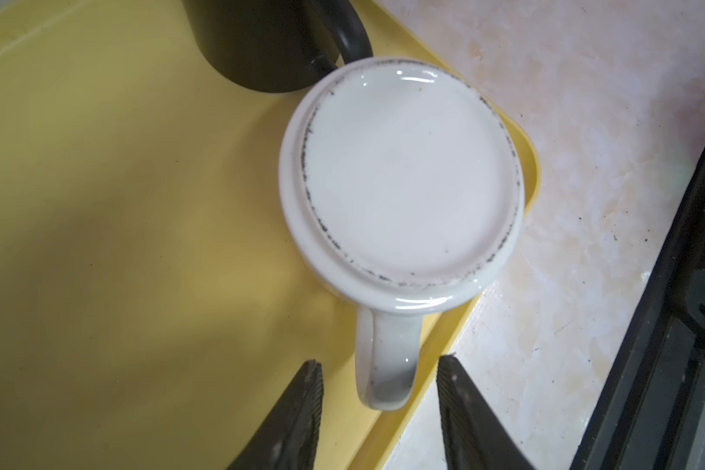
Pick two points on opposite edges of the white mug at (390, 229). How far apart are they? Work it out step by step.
Real size ≈ 7.3 cm
Edge pixels: (309, 263), (523, 174)
Apparent size = sqrt((523 - 309)^2 + (263 - 174)^2) = 232 px
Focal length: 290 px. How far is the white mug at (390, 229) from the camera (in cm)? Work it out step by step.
Depth = focal length * real size / apparent size = 290 * 7.3 / 232 = 9.1 cm
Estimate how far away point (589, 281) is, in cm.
19.0
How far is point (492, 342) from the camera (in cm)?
16.8
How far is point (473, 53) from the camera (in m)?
0.213
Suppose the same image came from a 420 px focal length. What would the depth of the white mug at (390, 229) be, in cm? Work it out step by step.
Depth = focal length * real size / apparent size = 420 * 7.3 / 232 = 13.2 cm
